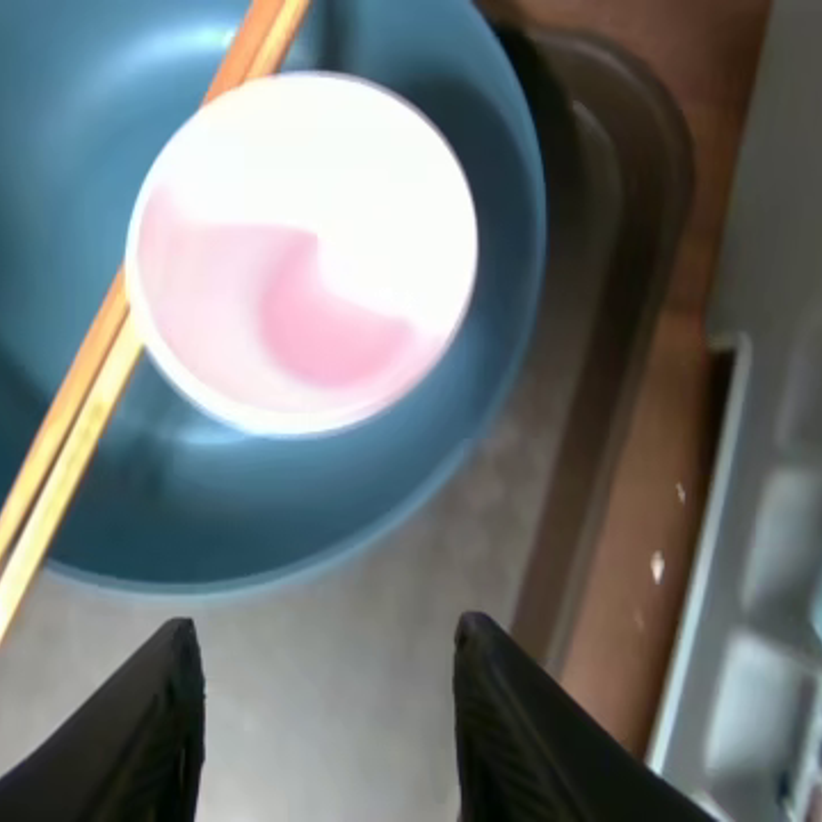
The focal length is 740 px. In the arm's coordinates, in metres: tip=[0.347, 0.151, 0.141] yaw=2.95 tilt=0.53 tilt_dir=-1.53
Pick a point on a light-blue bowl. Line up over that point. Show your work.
Light-blue bowl: at (39, 90)
Going straight down, the gripper lands at: (372, 556)
Error right in the picture ≈ -0.109 m
Error up in the picture ≈ 0.152 m
Picture right, in the arm's axes = (cos(yaw), sin(yaw)) = (cos(2.95), sin(2.95)) = (-0.982, 0.190)
Picture up, in the arm's axes = (-sin(yaw), cos(yaw)) = (-0.190, -0.982)
Move = error right · picture right + error up · picture up = -0.109 · (-0.982, 0.190) + 0.152 · (-0.190, -0.982) = (0.078, -0.170) m
Target = tip + move = (0.347, 0.151) + (0.078, -0.170) = (0.425, -0.019) m
Length of the move = √(0.078² + (-0.170)²) = 0.187 m
Already lined up (within 0.02 m)? 0.187 ≥ 0.02, so no
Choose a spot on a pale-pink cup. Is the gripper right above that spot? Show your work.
Pale-pink cup: at (304, 240)
Going straight down, the gripper lands at: (372, 556)
Error right in the picture ≈ -0.010 m
Error up in the picture ≈ 0.077 m
Picture right, in the arm's axes = (cos(yaw), sin(yaw)) = (cos(2.95), sin(2.95)) = (-0.982, 0.190)
Picture up, in the arm's axes = (-sin(yaw), cos(yaw)) = (-0.190, -0.982)
Move = error right · picture right + error up · picture up = -0.010 · (-0.982, 0.190) + 0.077 · (-0.190, -0.982) = (-0.005, -0.078) m
Target = tip + move = (0.347, 0.151) + (-0.005, -0.078) = (0.342, 0.073) m
Length of the move = √((-0.005)² + (-0.078)²) = 0.078 m
Lined up (within 0.02 m)? 0.078 ≥ 0.02, so no
